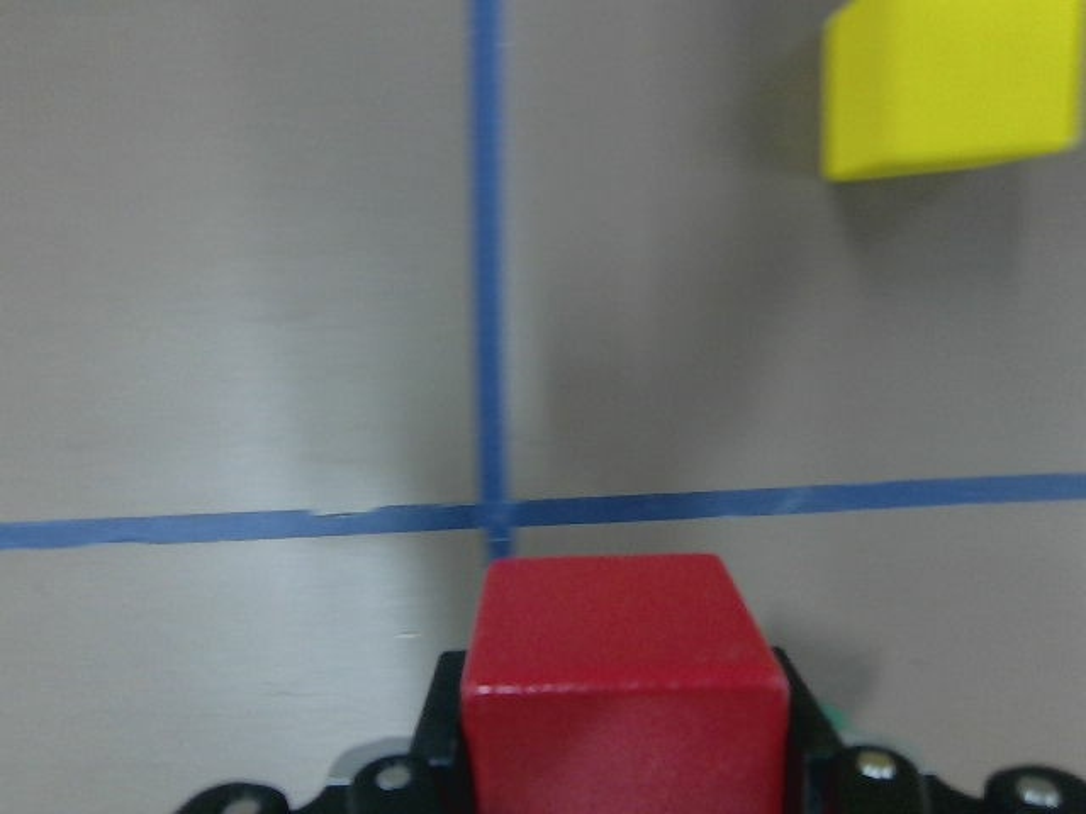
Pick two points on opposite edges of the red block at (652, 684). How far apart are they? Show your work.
Actual span ≈ 5.1 cm
Endpoints: (464, 684), (786, 684)
Span in the image = 786 − 464 = 322 px
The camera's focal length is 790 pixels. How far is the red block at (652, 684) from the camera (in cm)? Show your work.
Depth = focal length × actual span ÷ span in the image = 790 × 5.1 ÷ 322 = 12.5 cm
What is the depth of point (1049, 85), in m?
0.203
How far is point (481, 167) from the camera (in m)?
0.251
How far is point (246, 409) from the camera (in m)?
0.264
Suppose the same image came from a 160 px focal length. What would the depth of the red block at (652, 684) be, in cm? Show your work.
Depth = focal length × actual span ÷ span in the image = 160 × 5.1 ÷ 322 = 2.5 cm
